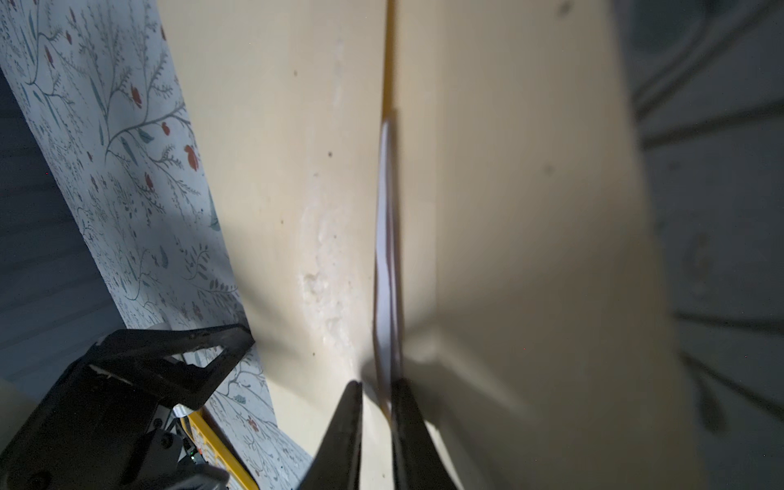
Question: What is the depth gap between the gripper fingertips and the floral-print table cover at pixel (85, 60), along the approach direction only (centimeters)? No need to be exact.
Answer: About 15 centimeters.

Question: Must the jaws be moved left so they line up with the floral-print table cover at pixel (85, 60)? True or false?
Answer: True.

